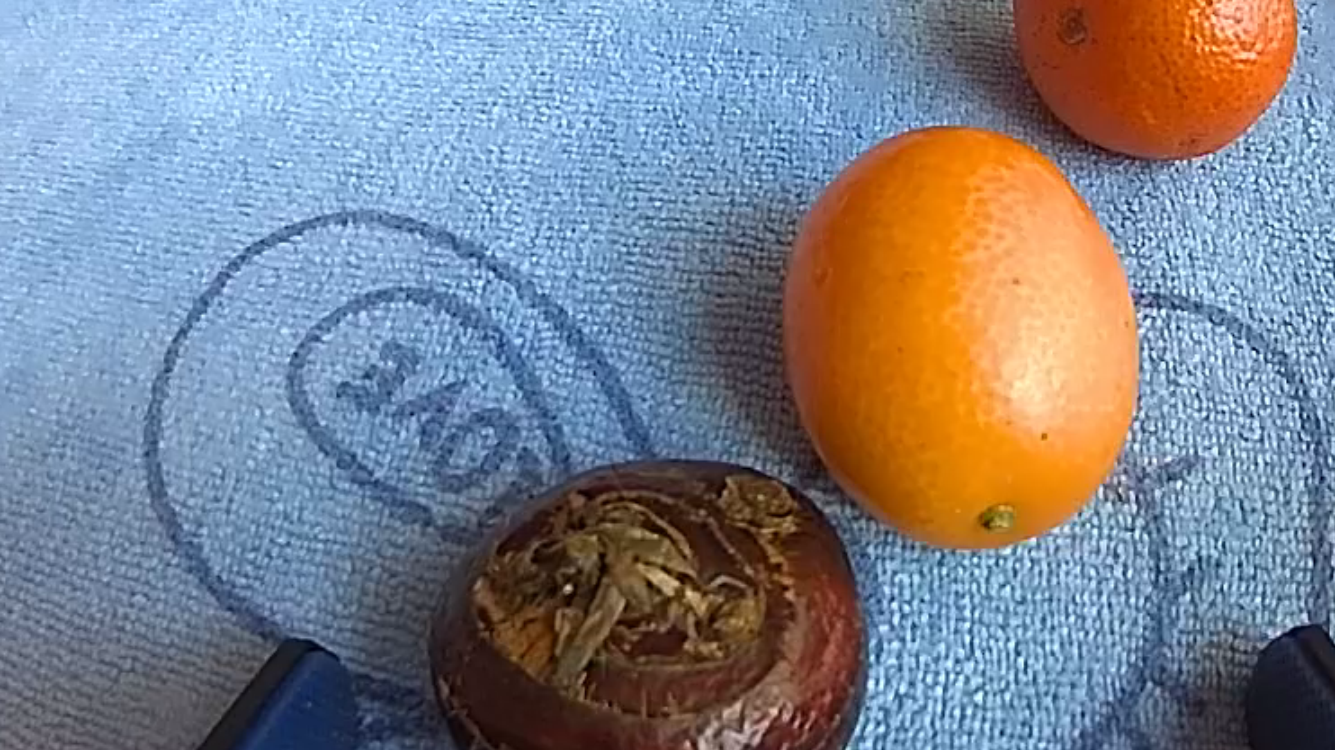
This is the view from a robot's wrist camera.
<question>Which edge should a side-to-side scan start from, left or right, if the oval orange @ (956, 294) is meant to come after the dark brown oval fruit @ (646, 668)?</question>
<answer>Left</answer>
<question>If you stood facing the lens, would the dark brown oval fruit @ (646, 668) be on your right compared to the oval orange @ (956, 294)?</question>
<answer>Yes</answer>
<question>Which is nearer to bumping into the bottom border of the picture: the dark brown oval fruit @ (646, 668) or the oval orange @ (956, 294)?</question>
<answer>The dark brown oval fruit</answer>
